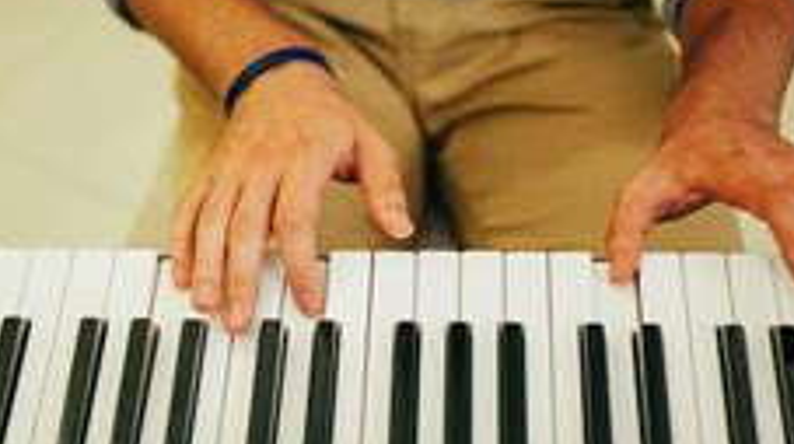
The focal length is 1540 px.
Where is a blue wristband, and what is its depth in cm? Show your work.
Position in the image: (267, 68)
Endpoints: (225, 96), (320, 54)
Span in pixels = √((320 - 225)² + (96 - 54)²) = 104 px
Real span ≈ 5.9 cm
Depth = focal length × real span / span in pixels = 1540 × 5.9 / 104 = 87.4 cm
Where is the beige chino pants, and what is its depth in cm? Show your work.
Position in the image: (484, 103)
Endpoints: (183, 96), (659, 110)
Span in pixels = √((659 - 183)² + (110 - 96)²) = 476 px
Real span ≈ 31.9 cm
Depth = focal length × real span / span in pixels = 1540 × 31.9 / 476 = 103.2 cm
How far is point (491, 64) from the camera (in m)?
1.033
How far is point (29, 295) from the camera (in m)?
0.772
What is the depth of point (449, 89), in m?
1.039
